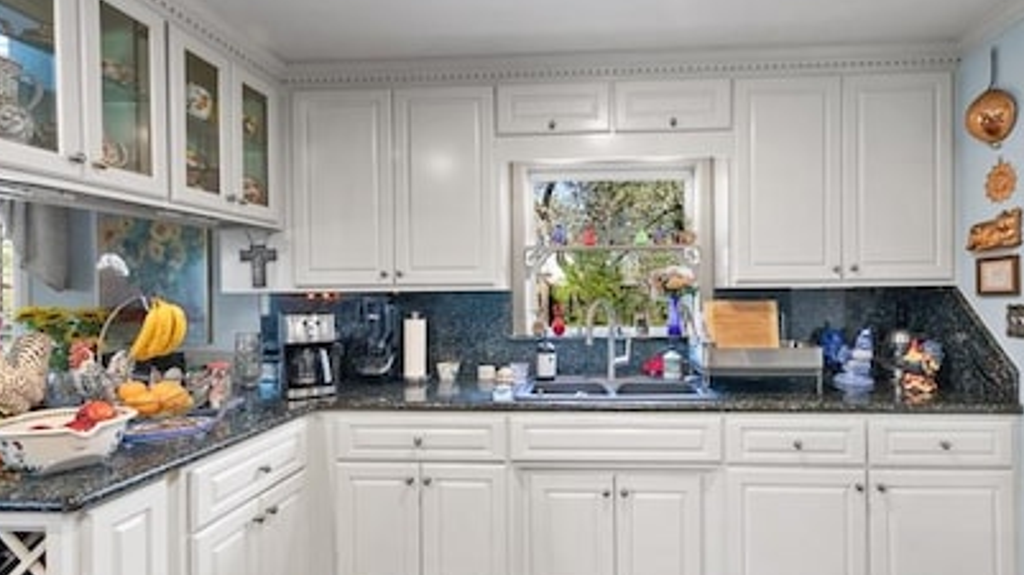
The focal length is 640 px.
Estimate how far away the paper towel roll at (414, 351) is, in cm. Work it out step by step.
Edges: (415, 312), (415, 383)
True size ≈ 33.5 cm
Size in pixels = 383 − 312 = 71 px
Distance from the camera = focal length × true size / size in pixels = 640 × 33.5 / 71 = 302.0 cm
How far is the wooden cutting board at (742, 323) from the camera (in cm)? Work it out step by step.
Edges: (704, 323), (780, 323)
True size ≈ 33.2 cm
Size in pixels = 780 − 704 = 76 px
Distance from the camera = focal length × true size / size in pixels = 640 × 33.2 / 76 = 279.6 cm
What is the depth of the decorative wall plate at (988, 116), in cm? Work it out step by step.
Edges: (992, 86), (992, 147)
True size ≈ 23.4 cm
Size in pixels = 147 − 86 = 61 px
Distance from the camera = focal length × true size / size in pixels = 640 × 23.4 / 61 = 245.5 cm
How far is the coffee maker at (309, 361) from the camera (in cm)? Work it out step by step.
Edges: (309, 313), (309, 397)
True size ≈ 35.0 cm
Size in pixels = 397 − 313 = 84 px
Distance from the camera = focal length × true size / size in pixels = 640 × 35.0 / 84 = 266.7 cm
